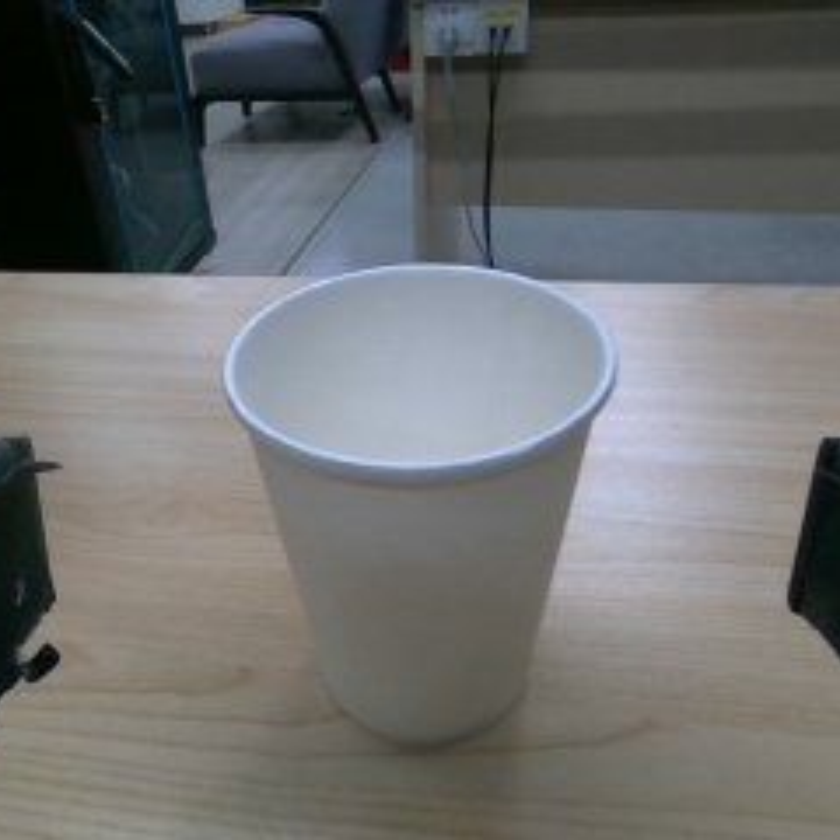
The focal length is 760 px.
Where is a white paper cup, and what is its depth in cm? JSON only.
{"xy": [421, 376], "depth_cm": 18.5}
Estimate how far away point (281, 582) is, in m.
0.221
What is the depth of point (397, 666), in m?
0.158
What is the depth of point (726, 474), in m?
0.249
